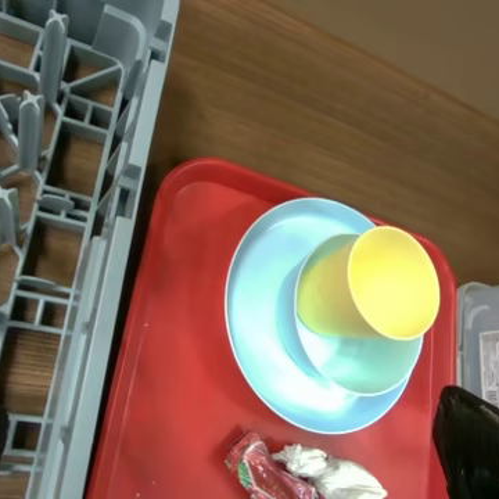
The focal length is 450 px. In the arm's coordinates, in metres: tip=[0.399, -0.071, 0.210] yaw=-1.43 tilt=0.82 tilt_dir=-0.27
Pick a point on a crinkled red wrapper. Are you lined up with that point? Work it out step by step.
Crinkled red wrapper: pixel (257, 465)
Going straight down, the gripper lands at: (84, 385)
Error right in the picture ≈ 0.120 m
Error up in the picture ≈ -0.052 m
Picture right, in the arm's axes = (cos(yaw), sin(yaw)) = (cos(-1.43), sin(-1.43)) = (0.140, -0.990)
Picture up, in the arm's axes = (-sin(yaw), cos(yaw)) = (0.990, 0.140)
Move = error right × picture right + error up × picture up = 0.120 × (0.140, -0.990) + (-0.052) × (0.990, 0.140) = (-0.035, -0.126) m
Target = tip + move = (0.399, -0.071) + (-0.035, -0.126) = (0.364, -0.197) m
Length of the move = √((-0.035)² + (-0.126)²) = 0.131 m
Lined up (within 0.02 m)? 0.131 ≥ 0.02, so no
